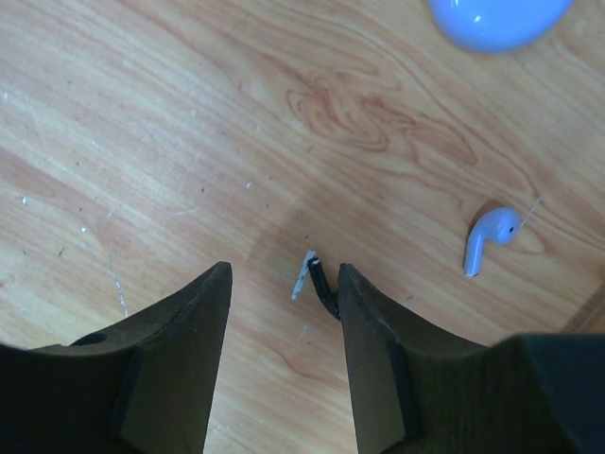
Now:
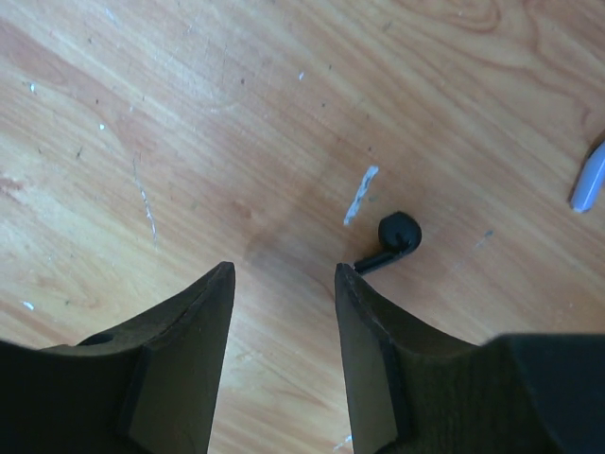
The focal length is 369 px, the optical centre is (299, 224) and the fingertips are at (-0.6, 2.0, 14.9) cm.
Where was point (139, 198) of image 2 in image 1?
[114, 287]
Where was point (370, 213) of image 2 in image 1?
[312, 288]
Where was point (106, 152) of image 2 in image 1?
[85, 250]
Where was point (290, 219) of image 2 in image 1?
[247, 298]
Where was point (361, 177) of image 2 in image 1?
[302, 259]
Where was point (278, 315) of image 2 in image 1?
[242, 386]
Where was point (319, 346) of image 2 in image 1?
[281, 412]
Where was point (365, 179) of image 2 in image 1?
[305, 261]
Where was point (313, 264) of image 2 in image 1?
[270, 336]
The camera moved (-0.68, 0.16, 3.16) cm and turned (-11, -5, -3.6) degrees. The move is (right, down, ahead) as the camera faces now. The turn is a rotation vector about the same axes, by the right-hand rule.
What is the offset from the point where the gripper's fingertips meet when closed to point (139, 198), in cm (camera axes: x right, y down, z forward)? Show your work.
In image 1: (114, 287)
Lens distortion: small
Corrected for the turn = (114, 287) rotated by (11, 5, 3.6) degrees = (153, 204)
Parallax in x = 153 − 139 = 14 px
Pixels from centre = 153 − 299 = -146 px
Depth = (focal length × move right − pixels from centre × move ahead) ÷ parallax = (369 × (-0.68) − (-146) × 3.16) ÷ 14 = (-250.92 − (-461.36)) ÷ 14 = 210.44 ÷ 14 = 15.0 cm
Right of the camera = (x − centre x) × depth ÷ focal length = (139 − 299) × 15.0 ÷ 369 = -6.5 cm
Down from the camera = (y − centre y) × depth ÷ focal length = (198 − 224) × 15.0 ÷ 369 = -1.1 cm
From the fingertips = (right, down, depth) − fingertips = (-6.5, -1.1, 15.0) − (-0.6, 2.0, 14.9) = (-5.9, -3.1, 0.1) cm
Between the fingers? no
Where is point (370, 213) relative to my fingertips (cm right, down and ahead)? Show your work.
In image 1: (312, 288)
Lens distortion: small
Corrected for the turn = (312, 288) rotated by (11, 5, 3.6) degrees = (342, 218)
Parallax in x = 342 − 370 = -28 px
Pixels from centre = 342 − 299 = 43 px
Depth = (focal length × move right − pixels from centre × move ahead) ÷ parallax = (369 × (-0.68) − 43 × 3.16) ÷ (-28) = (-250.92 − 135.88) ÷ (-28) = -386.8 ÷ (-28) = 13.8 cm
Right of the camera = (x − centre x) × depth ÷ focal length = (370 − 299) × 13.8 ÷ 369 = 2.7 cm
Down from the camera = (y − centre y) × depth ÷ focal length = (213 − 224) × 13.8 ÷ 369 = -0.4 cm
From the fingertips = (right, down, depth) − fingertips = (2.7, -0.4, 13.8) − (-0.6, 2.0, 14.9) = (3.3, -2.4, -1.1) cm
Between the fingers? no
